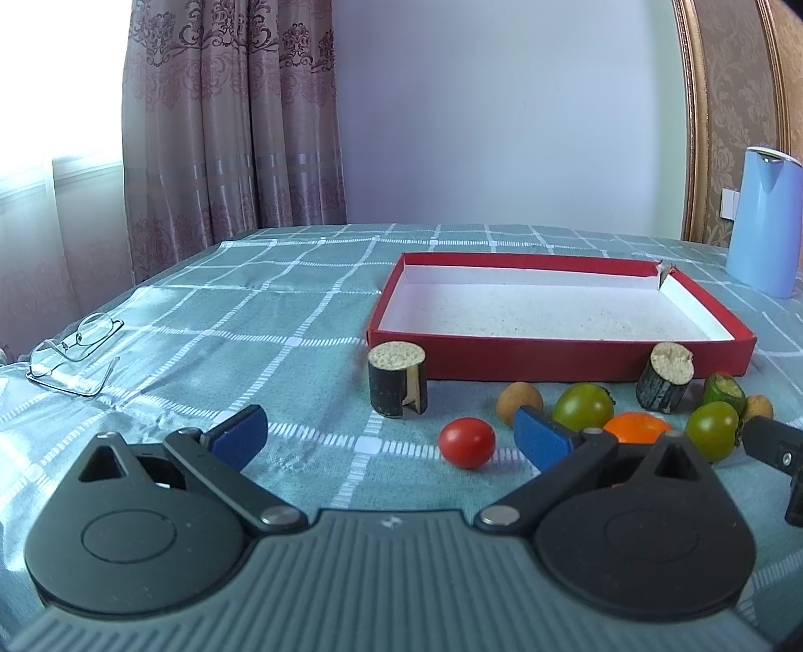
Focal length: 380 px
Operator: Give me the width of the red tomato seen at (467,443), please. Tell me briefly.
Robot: Something like 2.8 cm.
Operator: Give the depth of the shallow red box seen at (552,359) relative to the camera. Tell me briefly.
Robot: The camera is 22.0 cm from the shallow red box seen at (552,359).
